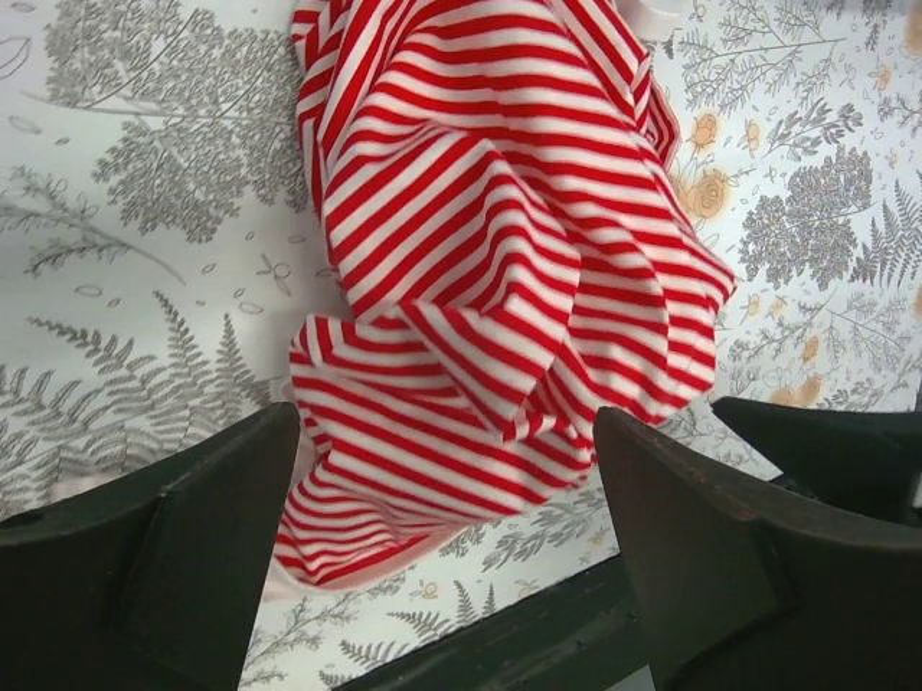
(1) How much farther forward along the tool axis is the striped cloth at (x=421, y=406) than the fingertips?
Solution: 2.7 cm.
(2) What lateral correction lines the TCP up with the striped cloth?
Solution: 0.8 cm to the left.
